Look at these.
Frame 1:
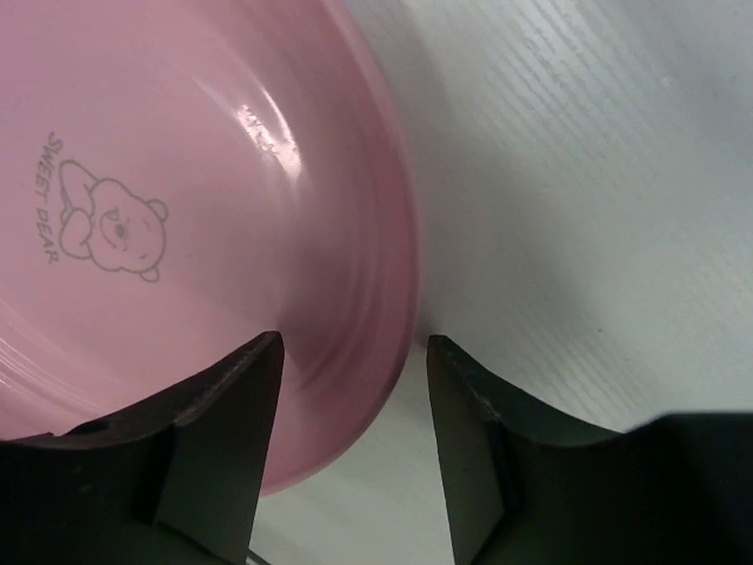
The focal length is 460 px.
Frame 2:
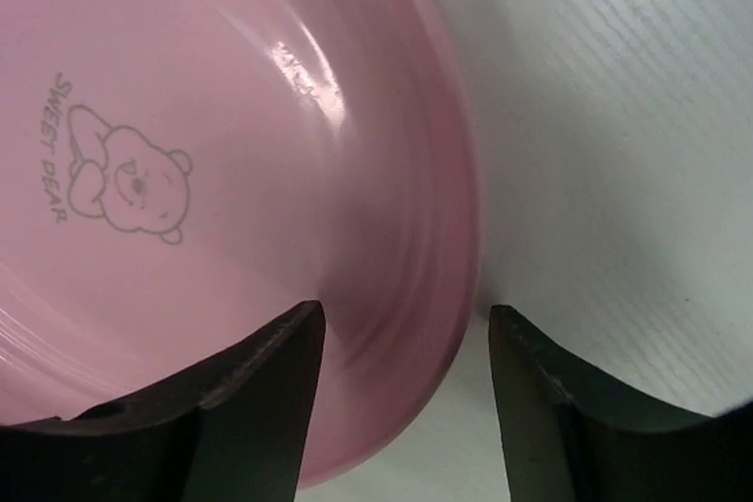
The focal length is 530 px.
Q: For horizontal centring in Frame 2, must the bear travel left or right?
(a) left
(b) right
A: b
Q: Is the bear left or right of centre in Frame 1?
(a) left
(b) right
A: a
